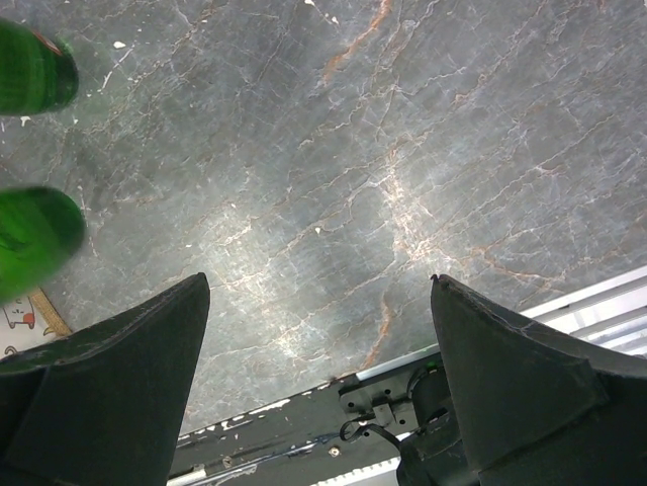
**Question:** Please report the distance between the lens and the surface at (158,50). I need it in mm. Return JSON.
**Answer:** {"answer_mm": 324}

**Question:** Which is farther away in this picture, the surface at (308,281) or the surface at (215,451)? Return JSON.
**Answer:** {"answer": "surface at (215,451)"}

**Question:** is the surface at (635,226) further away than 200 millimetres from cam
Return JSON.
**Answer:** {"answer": true}

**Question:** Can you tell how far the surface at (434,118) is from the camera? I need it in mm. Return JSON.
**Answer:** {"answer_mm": 329}

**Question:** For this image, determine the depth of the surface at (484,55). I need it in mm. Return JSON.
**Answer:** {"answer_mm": 313}

